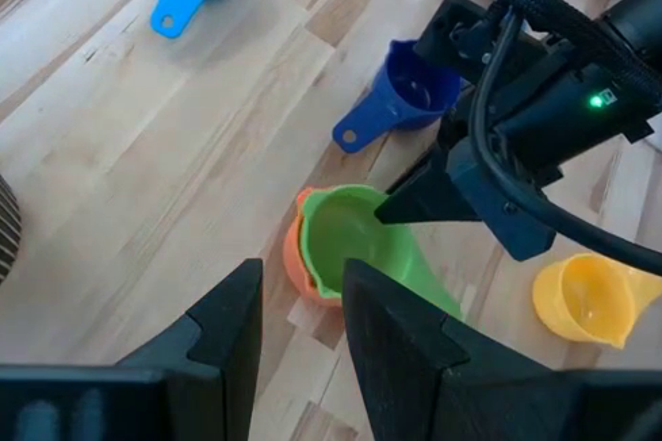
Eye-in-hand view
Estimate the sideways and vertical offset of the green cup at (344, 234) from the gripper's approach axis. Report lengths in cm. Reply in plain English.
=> In gripper coordinates, pointing the fingers straight at the green cup at (344, 234) calls for a shift of 4.6 cm right and 7.8 cm down.
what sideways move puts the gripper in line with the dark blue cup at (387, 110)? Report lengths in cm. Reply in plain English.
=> That's 8.9 cm right.
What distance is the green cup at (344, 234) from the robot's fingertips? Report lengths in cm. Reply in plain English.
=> roughly 22.3 cm
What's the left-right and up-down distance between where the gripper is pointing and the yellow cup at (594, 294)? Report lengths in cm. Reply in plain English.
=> Shift 27.6 cm right and 14.9 cm down.
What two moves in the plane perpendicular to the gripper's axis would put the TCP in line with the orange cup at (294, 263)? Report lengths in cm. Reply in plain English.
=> The gripper should go 0.8 cm right and 9.3 cm down.
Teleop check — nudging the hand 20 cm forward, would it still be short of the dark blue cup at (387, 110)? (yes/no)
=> Yes
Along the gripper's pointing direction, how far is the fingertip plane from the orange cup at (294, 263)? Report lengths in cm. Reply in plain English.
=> Roughly 18.7 cm.
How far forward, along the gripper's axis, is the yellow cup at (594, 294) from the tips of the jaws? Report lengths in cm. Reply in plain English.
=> It's 23.6 cm.
